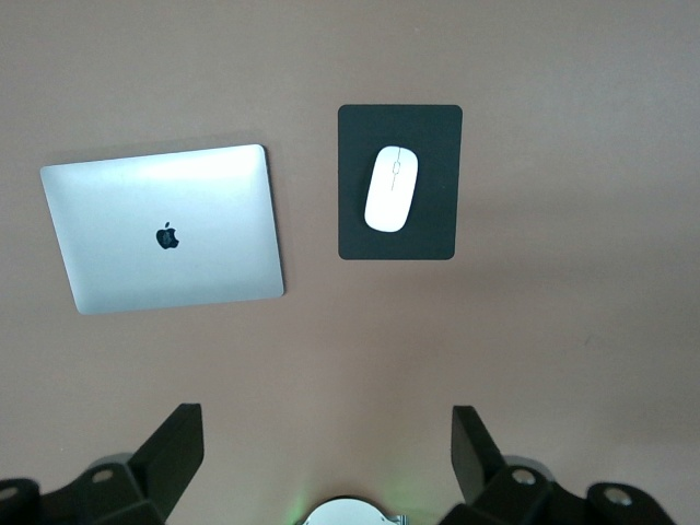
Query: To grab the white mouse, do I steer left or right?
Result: Right
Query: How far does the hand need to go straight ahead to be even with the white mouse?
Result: Approximately 40.4 cm
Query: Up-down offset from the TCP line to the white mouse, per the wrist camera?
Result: Up by 13.4 cm
